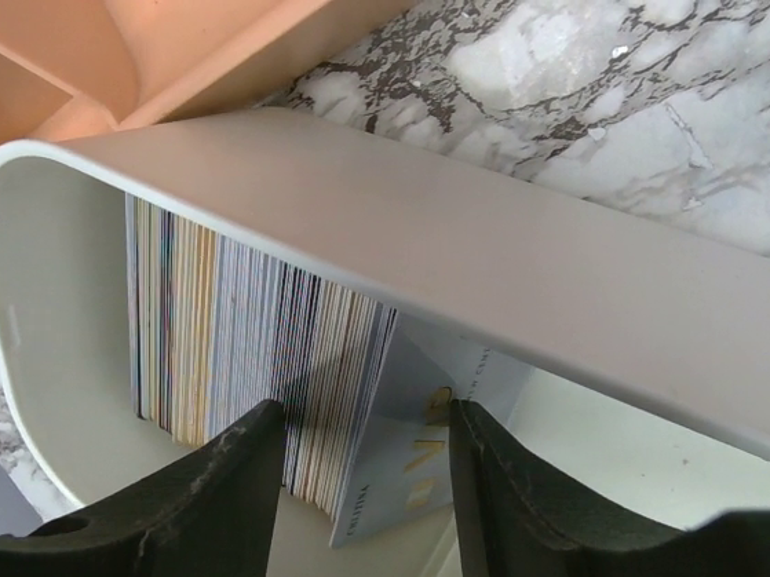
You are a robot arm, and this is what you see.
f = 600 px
Operator: Measured from the leaning pale card at (415, 455), is the white tray at (497, 234) up or down in the camera frame?
Robot: Up
Operator: Hey, if someone wanted to slide the white tray at (497, 234) so it lines up with the gripper, would they push it right or left in the photo?
Robot: Left
Operator: On which side of the leaning pale card at (415, 455) does the gripper appear in the picture, right or left?
Robot: Left
